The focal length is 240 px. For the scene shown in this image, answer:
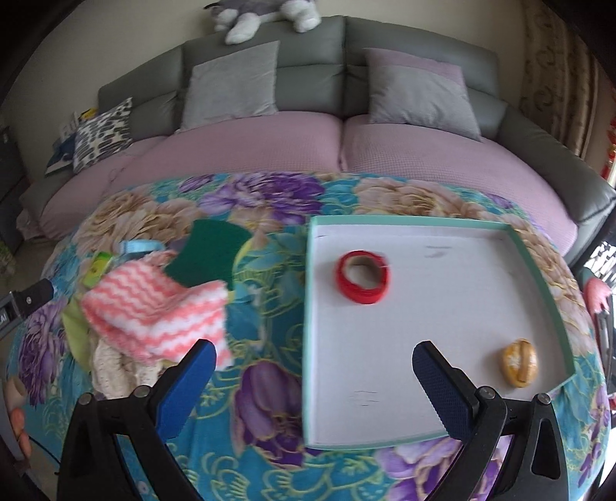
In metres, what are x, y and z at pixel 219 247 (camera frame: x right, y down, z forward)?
(-0.098, -0.026, 0.236)

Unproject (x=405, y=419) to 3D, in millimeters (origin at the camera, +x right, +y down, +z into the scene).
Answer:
(76, 120, 156)

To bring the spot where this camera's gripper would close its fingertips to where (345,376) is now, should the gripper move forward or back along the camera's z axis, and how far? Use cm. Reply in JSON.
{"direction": "forward", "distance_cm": 5.5}

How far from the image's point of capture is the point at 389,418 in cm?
15.8

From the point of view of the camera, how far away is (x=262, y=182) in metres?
0.377

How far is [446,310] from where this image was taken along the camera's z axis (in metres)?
0.212

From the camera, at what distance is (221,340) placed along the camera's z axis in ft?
0.619

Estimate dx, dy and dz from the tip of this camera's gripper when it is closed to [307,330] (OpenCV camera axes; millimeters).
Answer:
(-5, 10, 57)

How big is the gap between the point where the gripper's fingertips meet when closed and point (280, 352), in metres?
0.086

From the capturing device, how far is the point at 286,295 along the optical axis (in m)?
0.238

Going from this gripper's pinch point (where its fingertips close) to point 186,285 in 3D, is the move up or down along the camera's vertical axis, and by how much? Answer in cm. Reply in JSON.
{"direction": "up", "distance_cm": 2.4}

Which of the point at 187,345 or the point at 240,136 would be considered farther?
the point at 240,136

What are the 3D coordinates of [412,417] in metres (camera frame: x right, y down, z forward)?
(0.082, 0.119, 0.156)

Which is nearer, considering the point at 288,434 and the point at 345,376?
the point at 288,434

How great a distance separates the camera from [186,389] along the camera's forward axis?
0.245 ft

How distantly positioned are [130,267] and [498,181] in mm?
701

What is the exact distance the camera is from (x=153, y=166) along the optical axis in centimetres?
50.5

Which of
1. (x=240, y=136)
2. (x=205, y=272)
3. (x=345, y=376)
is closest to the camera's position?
(x=345, y=376)

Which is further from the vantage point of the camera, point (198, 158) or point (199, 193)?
point (198, 158)

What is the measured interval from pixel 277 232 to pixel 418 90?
713mm

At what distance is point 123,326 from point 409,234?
1.029ft

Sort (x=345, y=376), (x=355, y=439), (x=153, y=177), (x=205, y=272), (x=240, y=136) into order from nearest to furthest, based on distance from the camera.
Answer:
1. (x=355, y=439)
2. (x=345, y=376)
3. (x=205, y=272)
4. (x=153, y=177)
5. (x=240, y=136)

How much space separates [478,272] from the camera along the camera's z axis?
23.7 cm

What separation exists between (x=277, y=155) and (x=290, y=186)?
0.518 ft

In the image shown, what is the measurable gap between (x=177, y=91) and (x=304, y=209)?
1133 millimetres

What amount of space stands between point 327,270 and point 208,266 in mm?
124

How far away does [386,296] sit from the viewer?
0.228 meters
